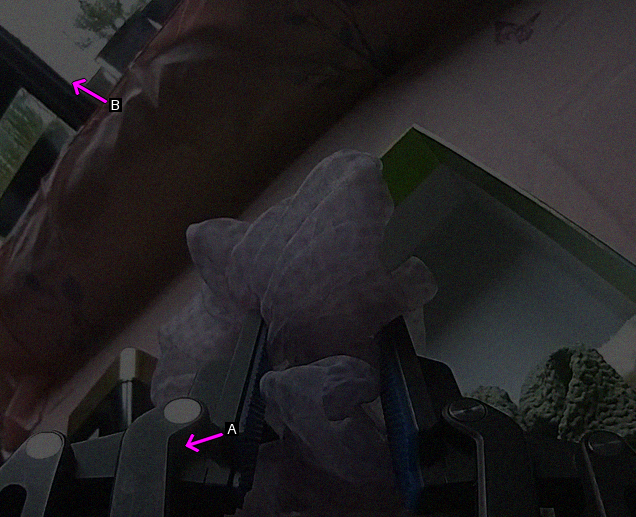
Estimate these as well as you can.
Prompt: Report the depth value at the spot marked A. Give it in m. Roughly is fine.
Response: 0.07 m

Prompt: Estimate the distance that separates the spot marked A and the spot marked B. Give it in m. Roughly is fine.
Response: 1.35 m

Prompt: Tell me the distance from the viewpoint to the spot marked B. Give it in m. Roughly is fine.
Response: 1.12 m

